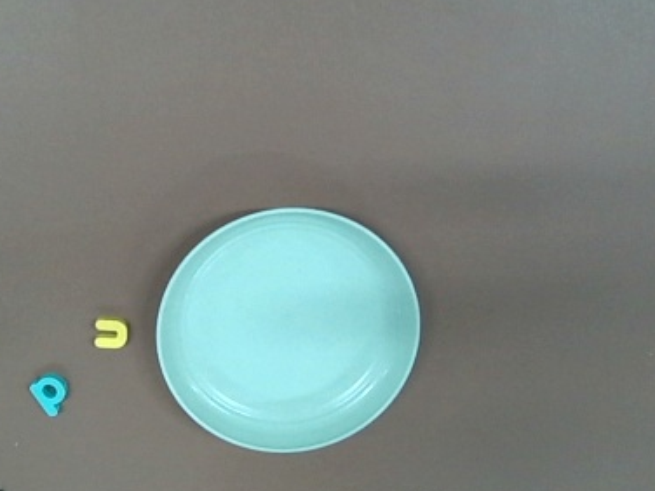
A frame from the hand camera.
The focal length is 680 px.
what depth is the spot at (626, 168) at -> 536 millimetres.
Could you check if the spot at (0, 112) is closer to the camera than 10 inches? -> No.
